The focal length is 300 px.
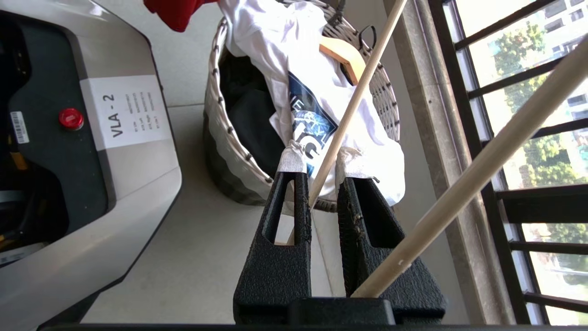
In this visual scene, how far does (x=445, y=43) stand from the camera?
29.65 inches

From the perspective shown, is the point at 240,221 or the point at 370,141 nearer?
the point at 370,141

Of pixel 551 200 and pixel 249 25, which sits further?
pixel 551 200

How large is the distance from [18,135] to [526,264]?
3.376ft

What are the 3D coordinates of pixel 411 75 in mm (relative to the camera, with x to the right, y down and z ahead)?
(295, -246, 766)

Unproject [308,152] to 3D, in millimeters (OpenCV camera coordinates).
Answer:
(17, -25, 449)

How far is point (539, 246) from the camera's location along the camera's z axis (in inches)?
26.79

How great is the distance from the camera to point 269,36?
45.7cm

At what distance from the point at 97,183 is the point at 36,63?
0.570 ft

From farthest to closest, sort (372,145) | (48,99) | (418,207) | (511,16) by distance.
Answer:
(418,207) → (511,16) → (372,145) → (48,99)

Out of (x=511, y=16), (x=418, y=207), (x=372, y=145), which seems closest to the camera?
(x=372, y=145)

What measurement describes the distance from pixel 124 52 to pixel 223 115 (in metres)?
0.186

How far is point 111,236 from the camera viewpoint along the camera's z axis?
1.264 feet

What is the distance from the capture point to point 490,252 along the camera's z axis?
76.7 centimetres

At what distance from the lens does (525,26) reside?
0.640 meters

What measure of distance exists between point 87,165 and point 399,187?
1.565 ft

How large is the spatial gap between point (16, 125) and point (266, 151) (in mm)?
315

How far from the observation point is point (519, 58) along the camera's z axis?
2.181 ft

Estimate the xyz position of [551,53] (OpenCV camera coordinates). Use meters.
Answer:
(0.534, -0.246, 0.618)

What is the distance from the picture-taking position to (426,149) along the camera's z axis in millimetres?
772

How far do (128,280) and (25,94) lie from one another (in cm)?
38.7

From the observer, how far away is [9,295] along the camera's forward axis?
1.060 ft
